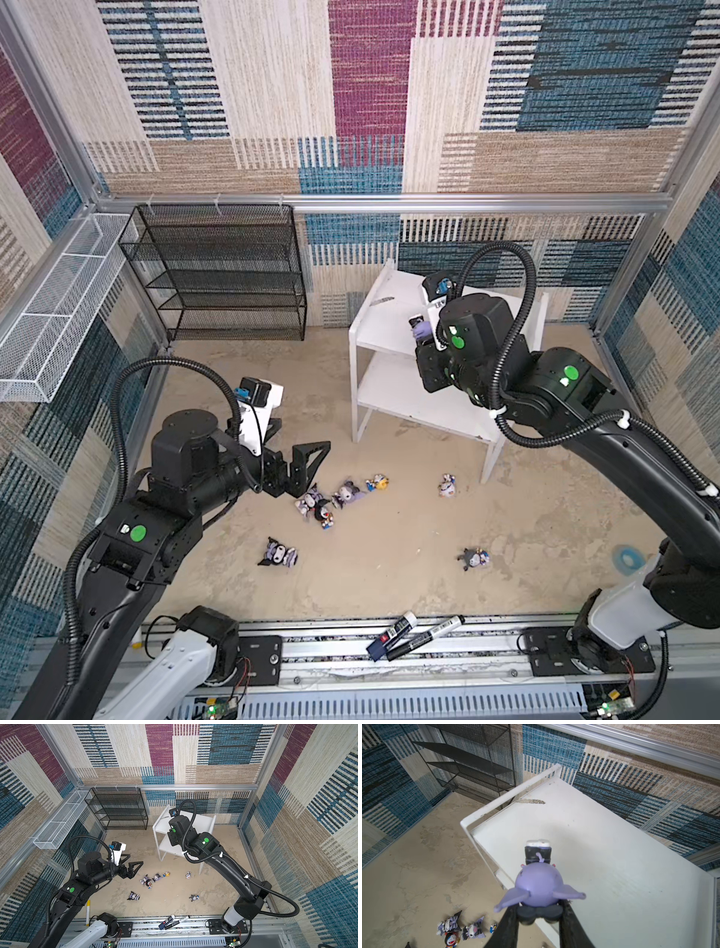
How much farther away does the shelf at pixel x=613, y=859 sit than the surface at x=632, y=930? I need it in cm. No need to be exact. Just the number.

4

Of the surface at x=601, y=890 and the surface at x=667, y=844, which one is farther from the camera?

surface at x=667, y=844

If you measured straight from the surface at x=599, y=783 to the lilac-hooded toy at pixel x=537, y=885 with a ruler, what would you get? I need it in cm. No need to be exact. Just the number.

48

Estimate the camera's range to the lilac-hooded toy at pixel x=537, y=885. I need it in cm. No need to be exact. Just the number.

8

